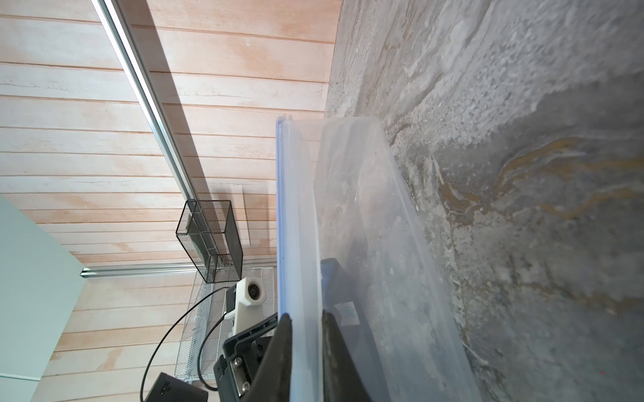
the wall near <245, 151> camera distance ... 63 cm.
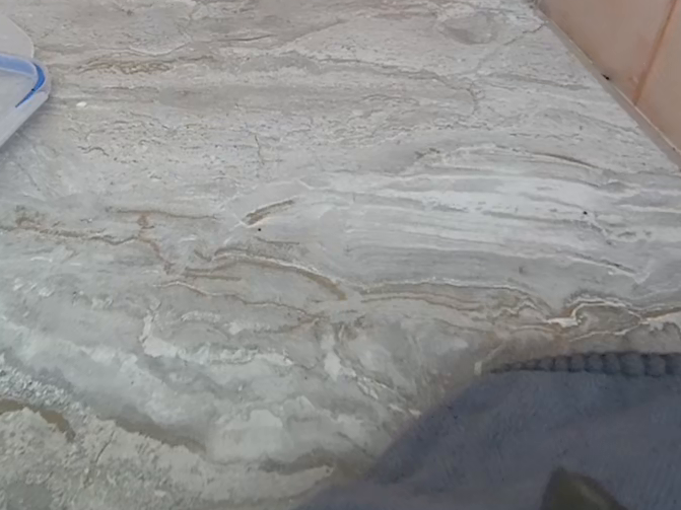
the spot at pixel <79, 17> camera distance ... 39 cm.
